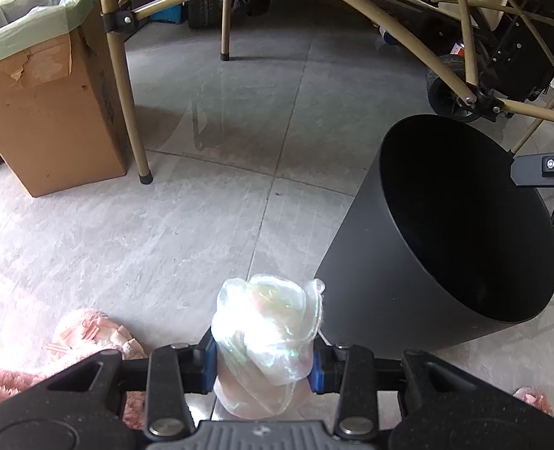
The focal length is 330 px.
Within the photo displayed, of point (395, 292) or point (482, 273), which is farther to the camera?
point (482, 273)

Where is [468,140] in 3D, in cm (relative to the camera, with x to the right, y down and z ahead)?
(21.4, -9.8, 31.0)

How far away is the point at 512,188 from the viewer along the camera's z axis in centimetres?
30.1

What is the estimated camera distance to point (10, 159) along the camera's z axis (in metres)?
0.400

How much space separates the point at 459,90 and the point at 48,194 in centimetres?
65.7

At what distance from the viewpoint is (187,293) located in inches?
17.76

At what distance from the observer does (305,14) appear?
97.4 centimetres

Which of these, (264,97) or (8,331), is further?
(264,97)

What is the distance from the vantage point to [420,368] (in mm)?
81

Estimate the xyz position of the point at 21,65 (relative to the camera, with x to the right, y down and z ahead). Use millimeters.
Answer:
(-308, -207, 270)

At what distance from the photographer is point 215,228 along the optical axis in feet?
1.672

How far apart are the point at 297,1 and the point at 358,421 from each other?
1330 millimetres

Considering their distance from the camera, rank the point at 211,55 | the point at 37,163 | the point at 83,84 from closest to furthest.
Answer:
the point at 83,84 < the point at 37,163 < the point at 211,55

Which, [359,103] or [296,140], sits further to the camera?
[359,103]

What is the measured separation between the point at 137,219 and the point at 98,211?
7.8cm

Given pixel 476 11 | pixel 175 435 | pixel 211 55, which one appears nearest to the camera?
pixel 175 435

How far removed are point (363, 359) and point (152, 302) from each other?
16.19 inches

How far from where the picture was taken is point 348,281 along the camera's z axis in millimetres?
311

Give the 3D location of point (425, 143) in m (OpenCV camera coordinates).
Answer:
(0.162, -0.091, 0.323)

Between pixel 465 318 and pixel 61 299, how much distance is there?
0.520 meters

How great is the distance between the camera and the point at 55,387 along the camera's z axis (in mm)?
63

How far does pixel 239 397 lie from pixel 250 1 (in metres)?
0.800

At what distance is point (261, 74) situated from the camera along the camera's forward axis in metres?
0.736
